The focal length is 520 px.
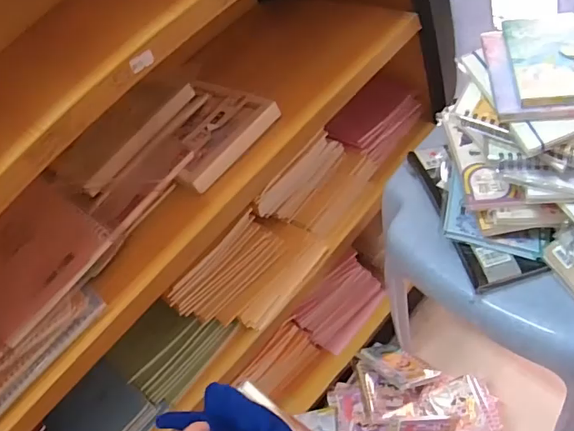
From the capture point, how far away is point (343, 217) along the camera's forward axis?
735mm

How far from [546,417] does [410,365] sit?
0.936 ft

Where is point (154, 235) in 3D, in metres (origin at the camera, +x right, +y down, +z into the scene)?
(-0.136, 0.020, 0.516)

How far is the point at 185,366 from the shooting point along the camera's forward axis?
0.647 meters

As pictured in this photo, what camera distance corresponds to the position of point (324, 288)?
87.1cm

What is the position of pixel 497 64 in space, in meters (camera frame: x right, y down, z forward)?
(0.192, -0.138, 0.425)

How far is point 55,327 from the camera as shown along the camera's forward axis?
0.459m

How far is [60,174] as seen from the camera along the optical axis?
22.42 inches

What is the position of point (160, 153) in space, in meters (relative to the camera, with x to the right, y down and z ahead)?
(-0.144, -0.073, 0.578)

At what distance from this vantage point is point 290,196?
721 millimetres

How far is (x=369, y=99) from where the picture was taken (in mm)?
807

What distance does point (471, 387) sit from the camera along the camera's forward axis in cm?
76.2

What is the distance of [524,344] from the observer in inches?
19.60
